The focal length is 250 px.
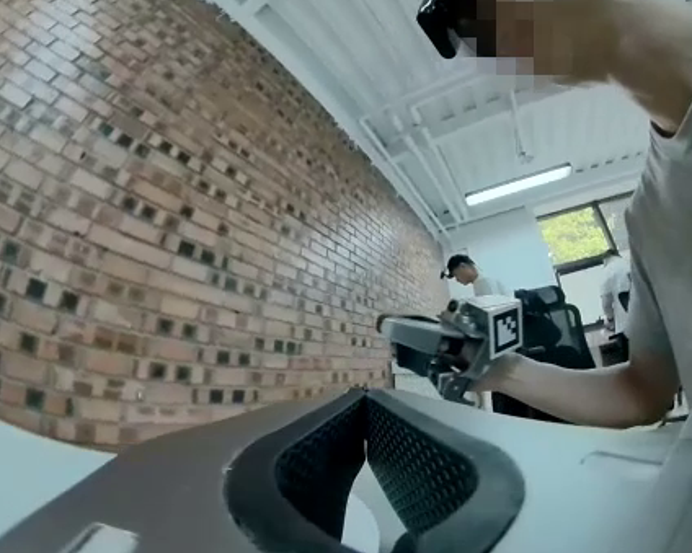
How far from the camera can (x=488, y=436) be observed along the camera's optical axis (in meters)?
0.063

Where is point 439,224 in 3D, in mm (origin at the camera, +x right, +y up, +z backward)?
(1220, 673, -3016)

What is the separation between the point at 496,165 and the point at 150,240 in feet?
10.464

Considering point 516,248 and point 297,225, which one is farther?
point 516,248

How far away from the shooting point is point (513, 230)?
2.880 metres

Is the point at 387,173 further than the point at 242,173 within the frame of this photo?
Yes

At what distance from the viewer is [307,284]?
3.607ft

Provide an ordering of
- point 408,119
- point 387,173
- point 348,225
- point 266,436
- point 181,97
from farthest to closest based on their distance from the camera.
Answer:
point 387,173 → point 408,119 → point 348,225 → point 181,97 → point 266,436

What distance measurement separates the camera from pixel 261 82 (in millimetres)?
1053

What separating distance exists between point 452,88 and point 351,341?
1.900 metres

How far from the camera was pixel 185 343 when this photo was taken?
0.639 metres

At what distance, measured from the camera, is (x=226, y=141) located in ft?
2.805

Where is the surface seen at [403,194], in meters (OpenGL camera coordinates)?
(0.605, 0.855, -2.443)

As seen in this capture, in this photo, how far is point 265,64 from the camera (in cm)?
109.0

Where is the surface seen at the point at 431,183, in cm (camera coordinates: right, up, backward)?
(102.8, 111.6, -272.6)

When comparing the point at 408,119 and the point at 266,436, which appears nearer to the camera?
the point at 266,436

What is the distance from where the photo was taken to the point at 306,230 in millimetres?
1158

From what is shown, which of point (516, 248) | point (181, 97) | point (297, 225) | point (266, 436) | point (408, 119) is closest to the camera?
point (266, 436)

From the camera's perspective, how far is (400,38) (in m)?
1.312

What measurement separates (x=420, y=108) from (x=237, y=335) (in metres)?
2.281

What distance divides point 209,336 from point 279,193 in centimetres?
67.9

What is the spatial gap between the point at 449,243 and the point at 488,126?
5.726 feet

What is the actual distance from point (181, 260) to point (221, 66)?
938mm
